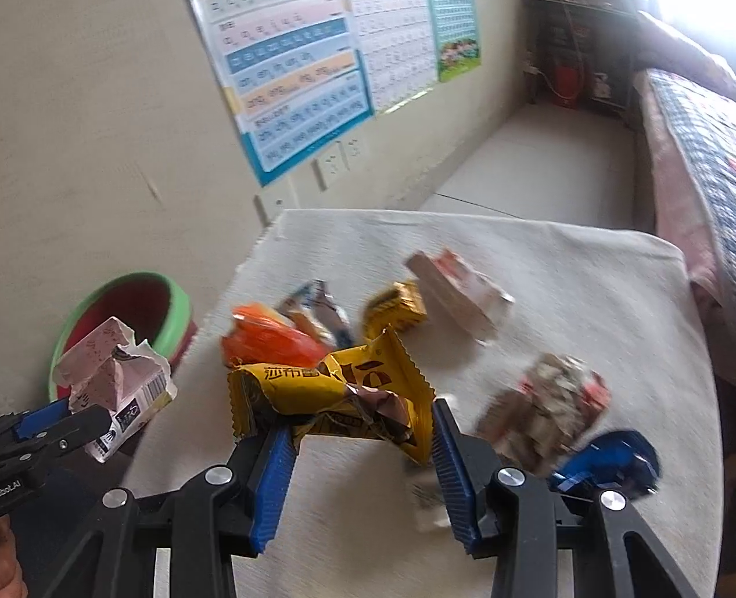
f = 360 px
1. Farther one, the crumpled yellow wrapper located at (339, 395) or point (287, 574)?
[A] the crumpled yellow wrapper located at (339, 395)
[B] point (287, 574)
B
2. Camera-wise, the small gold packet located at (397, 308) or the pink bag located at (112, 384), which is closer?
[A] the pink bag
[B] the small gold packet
A
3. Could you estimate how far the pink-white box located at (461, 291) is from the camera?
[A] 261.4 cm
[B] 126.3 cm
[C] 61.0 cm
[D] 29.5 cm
D
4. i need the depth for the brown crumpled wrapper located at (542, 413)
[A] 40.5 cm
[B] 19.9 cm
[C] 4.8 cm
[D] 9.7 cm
B
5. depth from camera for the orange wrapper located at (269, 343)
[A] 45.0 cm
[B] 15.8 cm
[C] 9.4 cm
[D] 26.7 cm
D
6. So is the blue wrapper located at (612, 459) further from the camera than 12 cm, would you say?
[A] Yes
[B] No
A
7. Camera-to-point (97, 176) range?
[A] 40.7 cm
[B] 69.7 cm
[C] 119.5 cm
A
